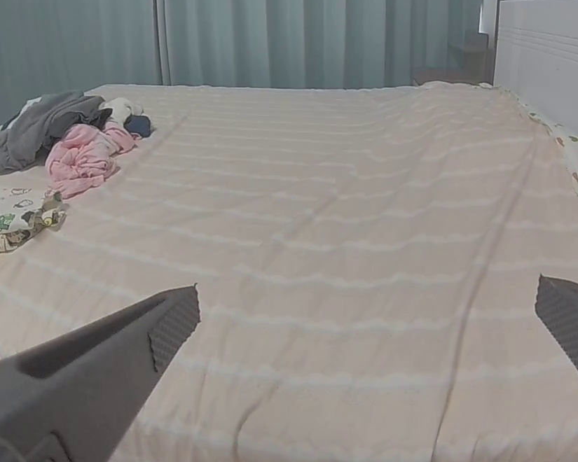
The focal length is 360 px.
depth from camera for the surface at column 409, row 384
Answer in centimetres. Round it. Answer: approximately 37 cm
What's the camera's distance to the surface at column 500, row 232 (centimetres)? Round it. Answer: approximately 50 cm
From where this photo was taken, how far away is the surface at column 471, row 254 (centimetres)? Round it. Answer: approximately 49 cm
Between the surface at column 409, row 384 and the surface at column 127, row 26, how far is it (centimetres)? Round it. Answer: approximately 218 cm
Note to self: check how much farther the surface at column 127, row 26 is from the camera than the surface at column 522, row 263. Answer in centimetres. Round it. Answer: approximately 134 cm
